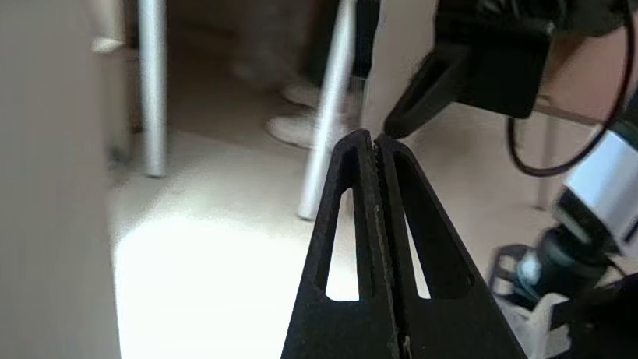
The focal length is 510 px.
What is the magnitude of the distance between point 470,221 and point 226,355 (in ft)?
2.776

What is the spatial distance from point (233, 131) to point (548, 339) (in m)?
1.539

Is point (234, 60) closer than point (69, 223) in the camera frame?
No

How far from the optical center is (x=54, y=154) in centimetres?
41.7

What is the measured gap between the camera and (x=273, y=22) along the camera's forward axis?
1.771 meters

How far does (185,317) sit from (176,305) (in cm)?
4.0

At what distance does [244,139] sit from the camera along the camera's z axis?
1723 mm

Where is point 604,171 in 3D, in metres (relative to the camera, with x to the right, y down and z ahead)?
(0.300, -0.008, 0.523)

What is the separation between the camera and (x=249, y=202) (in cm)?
148.9

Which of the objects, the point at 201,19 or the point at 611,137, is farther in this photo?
the point at 201,19

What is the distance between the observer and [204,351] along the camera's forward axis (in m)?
1.100

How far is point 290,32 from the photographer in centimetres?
178.4

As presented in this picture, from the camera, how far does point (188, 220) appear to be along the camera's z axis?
138.6cm

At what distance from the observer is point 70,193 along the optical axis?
0.451m

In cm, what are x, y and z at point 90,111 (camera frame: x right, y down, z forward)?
(-19.5, -5.7, 43.6)

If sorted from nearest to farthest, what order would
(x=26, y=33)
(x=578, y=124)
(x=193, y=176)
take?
(x=26, y=33) → (x=193, y=176) → (x=578, y=124)

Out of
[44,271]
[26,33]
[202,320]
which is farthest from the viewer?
[202,320]

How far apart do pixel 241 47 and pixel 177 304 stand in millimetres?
1068

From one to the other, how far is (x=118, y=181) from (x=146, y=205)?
0.122 metres

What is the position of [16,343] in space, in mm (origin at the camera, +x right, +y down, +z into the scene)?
(-275, 149, 466)

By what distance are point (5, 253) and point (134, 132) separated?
1231mm

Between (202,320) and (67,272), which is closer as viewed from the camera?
(67,272)

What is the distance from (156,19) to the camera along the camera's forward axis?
1.224m
